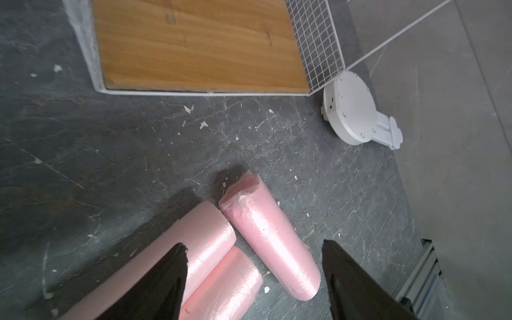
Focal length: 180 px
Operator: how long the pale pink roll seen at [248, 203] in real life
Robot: 14.1 centimetres.
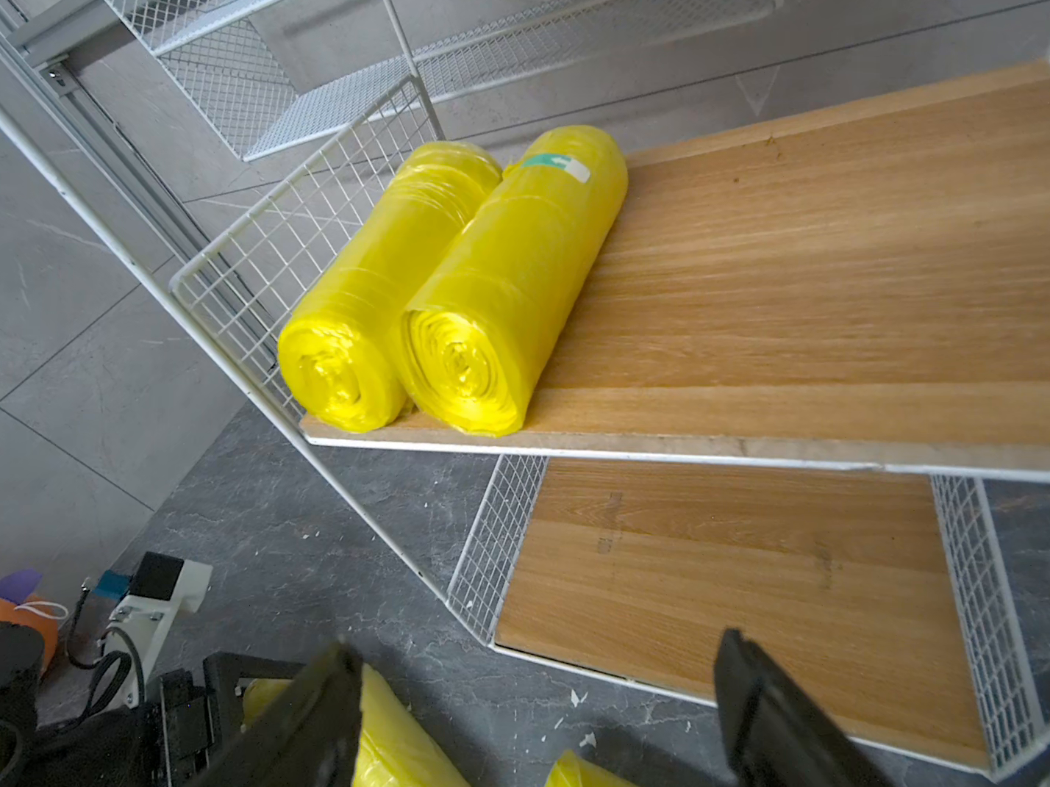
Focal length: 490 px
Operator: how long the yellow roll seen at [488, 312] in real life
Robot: 12.9 centimetres.
